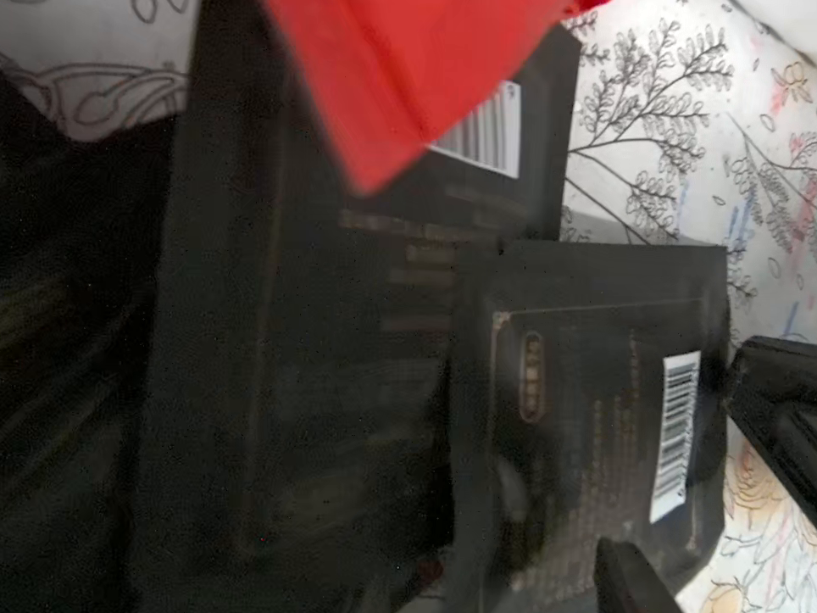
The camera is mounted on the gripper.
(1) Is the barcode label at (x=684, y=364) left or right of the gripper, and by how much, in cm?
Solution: right: 4.7 cm
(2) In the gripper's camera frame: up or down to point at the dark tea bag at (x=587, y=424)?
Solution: up
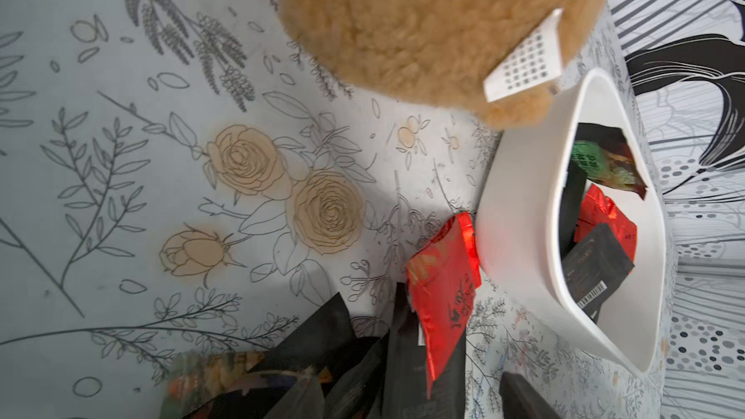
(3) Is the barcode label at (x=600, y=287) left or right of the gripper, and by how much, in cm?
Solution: right: 16.9 cm
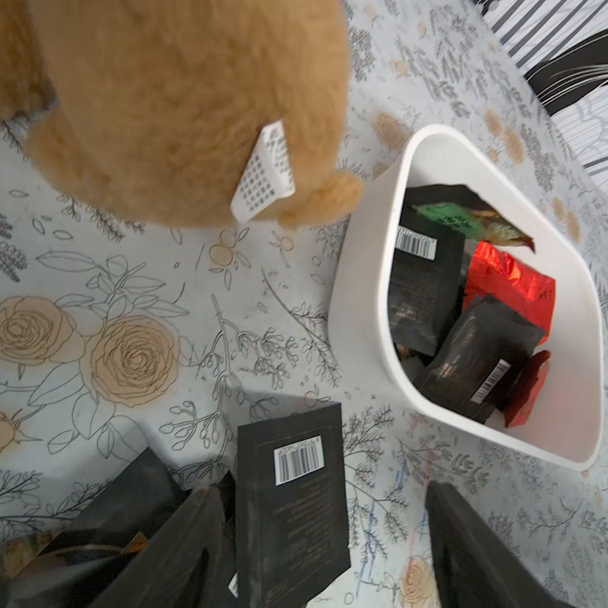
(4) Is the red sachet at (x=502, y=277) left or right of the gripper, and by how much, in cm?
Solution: right: 13.7 cm
